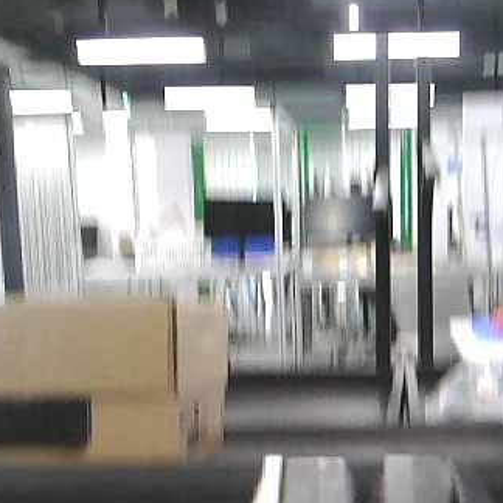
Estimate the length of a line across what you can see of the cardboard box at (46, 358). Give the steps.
True size ≈ 11.8 cm
Edge pixels: (46, 303), (47, 395)
Size in the image = sqrt((47 - 46)^2 + (395 - 303)^2) = 92 px
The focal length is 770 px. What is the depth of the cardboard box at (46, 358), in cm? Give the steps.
Distance = focal length * true size / size in the image = 770 * 11.8 / 92 = 98.8 cm
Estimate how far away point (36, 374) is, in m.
0.981
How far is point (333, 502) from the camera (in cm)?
9.7
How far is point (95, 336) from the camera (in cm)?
97.4
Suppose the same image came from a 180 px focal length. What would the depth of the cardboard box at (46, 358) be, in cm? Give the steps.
Distance = focal length * true size / size in the image = 180 * 11.8 / 92 = 23.1 cm
